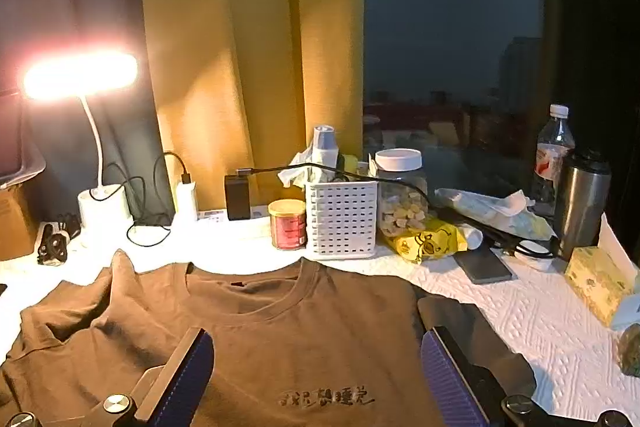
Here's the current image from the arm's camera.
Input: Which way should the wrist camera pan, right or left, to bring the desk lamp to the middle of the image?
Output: Left
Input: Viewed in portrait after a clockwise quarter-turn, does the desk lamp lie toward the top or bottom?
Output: Top
